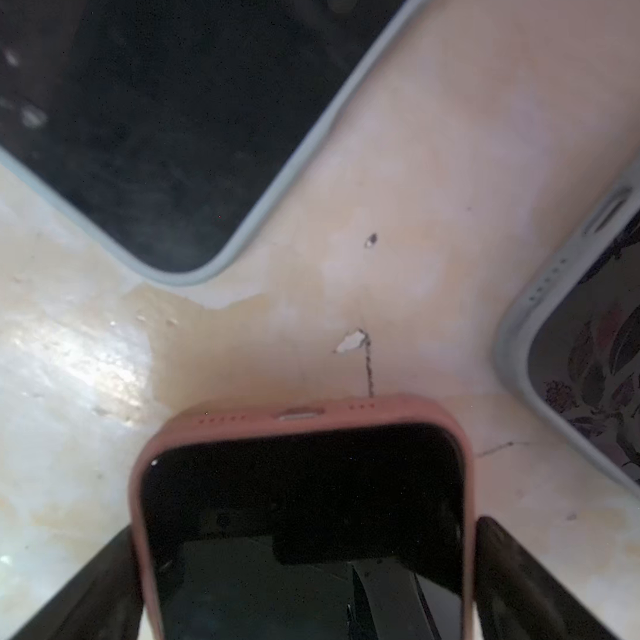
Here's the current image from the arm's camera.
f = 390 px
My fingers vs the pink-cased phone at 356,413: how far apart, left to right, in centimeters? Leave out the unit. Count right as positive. +1.1
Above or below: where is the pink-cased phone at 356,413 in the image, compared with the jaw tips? above
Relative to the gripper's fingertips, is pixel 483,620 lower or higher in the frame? lower
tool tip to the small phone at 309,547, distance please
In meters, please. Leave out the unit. 0.011
